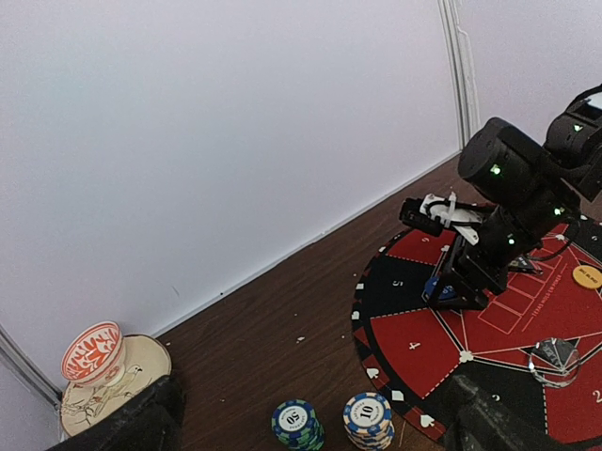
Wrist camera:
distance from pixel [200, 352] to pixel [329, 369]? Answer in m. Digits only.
0.190

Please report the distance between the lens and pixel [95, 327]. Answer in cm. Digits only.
39.9

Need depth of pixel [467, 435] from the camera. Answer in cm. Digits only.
7.6

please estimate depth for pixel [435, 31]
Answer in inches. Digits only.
27.1

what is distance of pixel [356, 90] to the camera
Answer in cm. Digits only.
59.3

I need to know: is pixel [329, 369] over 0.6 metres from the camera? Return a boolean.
false

